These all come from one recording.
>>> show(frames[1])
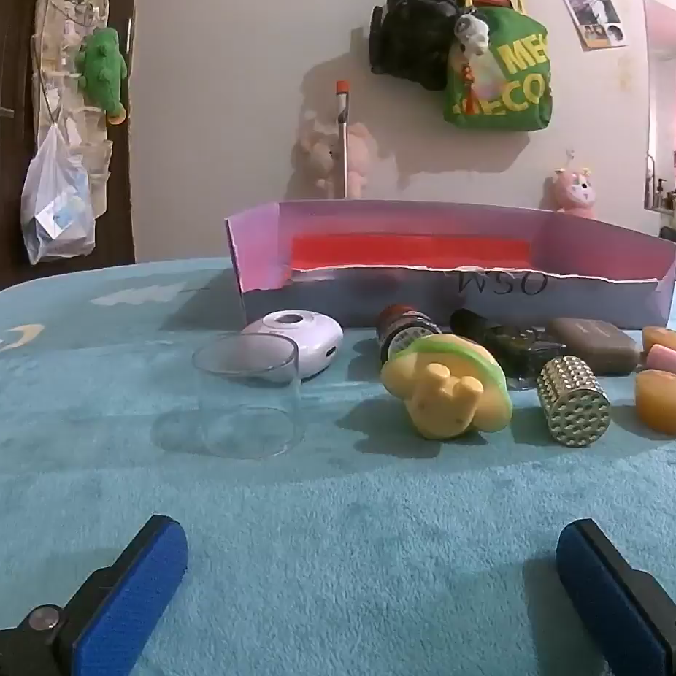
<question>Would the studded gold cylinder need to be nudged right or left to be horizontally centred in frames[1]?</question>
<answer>Left</answer>
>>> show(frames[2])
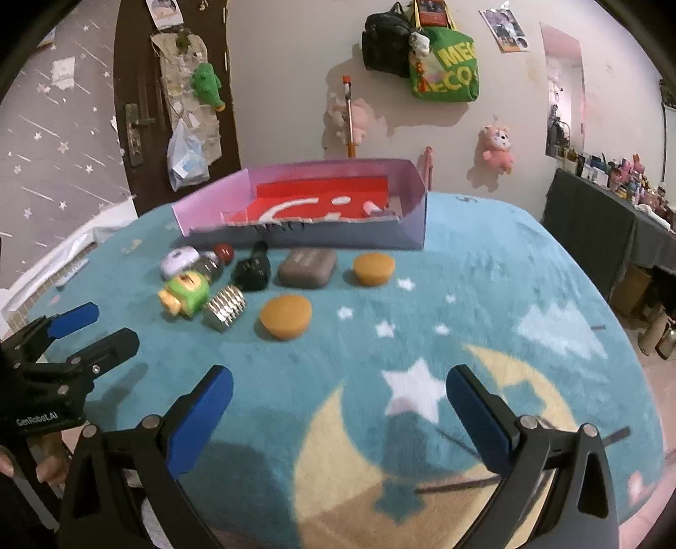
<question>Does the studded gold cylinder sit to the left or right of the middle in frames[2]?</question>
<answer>Left</answer>
